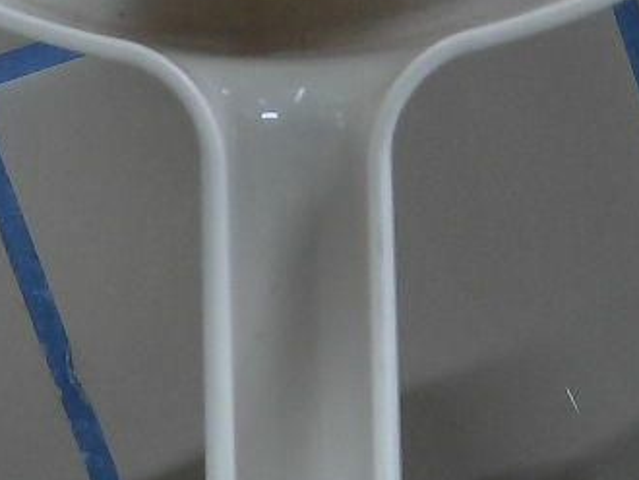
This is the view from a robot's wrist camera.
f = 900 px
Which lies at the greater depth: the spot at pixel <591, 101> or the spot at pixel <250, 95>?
the spot at pixel <591, 101>
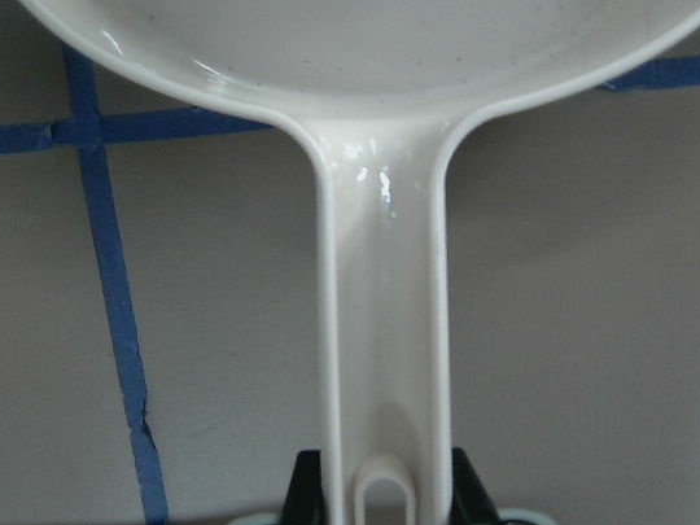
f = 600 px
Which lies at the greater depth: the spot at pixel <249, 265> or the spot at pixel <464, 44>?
the spot at pixel <249, 265>
